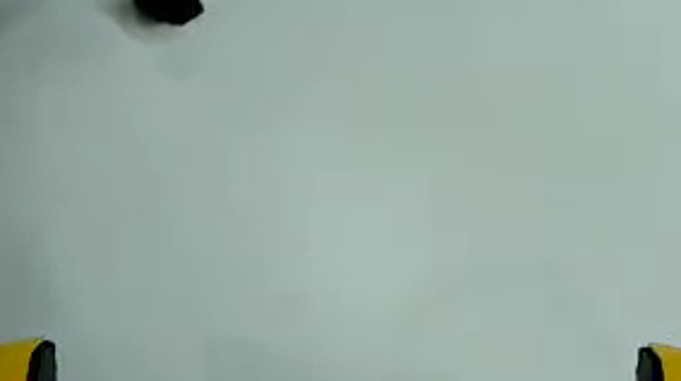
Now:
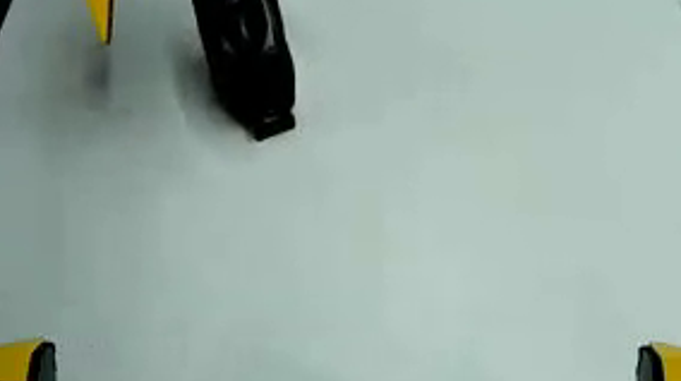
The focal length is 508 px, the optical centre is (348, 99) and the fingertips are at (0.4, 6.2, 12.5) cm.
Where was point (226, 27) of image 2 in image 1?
out of view
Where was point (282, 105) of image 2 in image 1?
[193, 1]
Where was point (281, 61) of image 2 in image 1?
out of view
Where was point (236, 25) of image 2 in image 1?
out of view
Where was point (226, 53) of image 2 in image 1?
out of view
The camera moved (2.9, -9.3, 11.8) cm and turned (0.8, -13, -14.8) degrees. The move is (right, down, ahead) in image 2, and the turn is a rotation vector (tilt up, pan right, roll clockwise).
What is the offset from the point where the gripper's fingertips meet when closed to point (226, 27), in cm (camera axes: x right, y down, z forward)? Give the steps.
In image 1: out of view, so can't triangulate
Depth ≈ 27.0 cm
Right of the camera = (x − centre x) × depth / focal length = (226 − 348) × 27.0 / 508 = -6.5 cm
Down from the camera = (y − centre y) × depth / focal length = (27 − 99) × 27.0 / 508 = -3.8 cm
From the fingertips = (right, down, depth) − fingertips = (-6.5, -3.8, 27.0) − (0.4, 6.2, 12.5) = (-6.9, -10.0, 14.5) cm
Between the fingers? no
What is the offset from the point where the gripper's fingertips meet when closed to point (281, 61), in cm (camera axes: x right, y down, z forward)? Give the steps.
In image 1: out of view, so can't triangulate
Depth ≈ 27.9 cm
Right of the camera = (x − centre x) × depth / focal length = (281 − 348) × 27.9 / 508 = -3.7 cm
Down from the camera = (y − centre y) × depth / focal length = (61 − 99) × 27.9 / 508 = -2.1 cm
From the fingertips = (right, down, depth) − fingertips = (-3.7, -2.1, 27.9) − (0.4, 6.2, 12.5) = (-4.1, -8.3, 15.4) cm
Between the fingers? no
